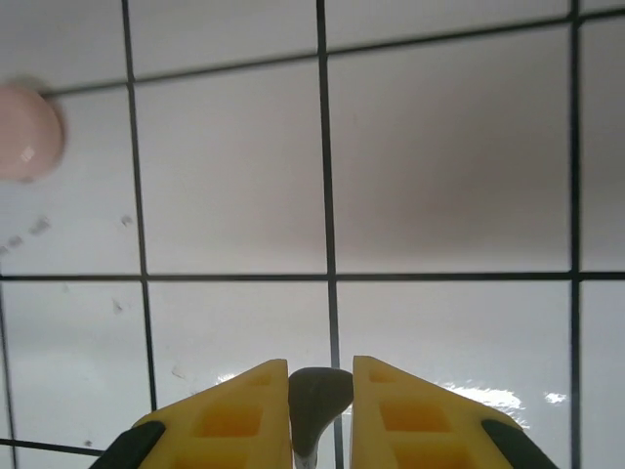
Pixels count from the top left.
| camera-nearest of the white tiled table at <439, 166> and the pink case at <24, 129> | the white tiled table |
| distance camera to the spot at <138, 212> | 20 centimetres |
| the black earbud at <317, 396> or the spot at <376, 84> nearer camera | the black earbud at <317, 396> |
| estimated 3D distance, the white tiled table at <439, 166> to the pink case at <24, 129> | 20 centimetres |
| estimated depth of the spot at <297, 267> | 18 centimetres |
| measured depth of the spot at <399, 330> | 17 centimetres |
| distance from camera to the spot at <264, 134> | 18 centimetres |
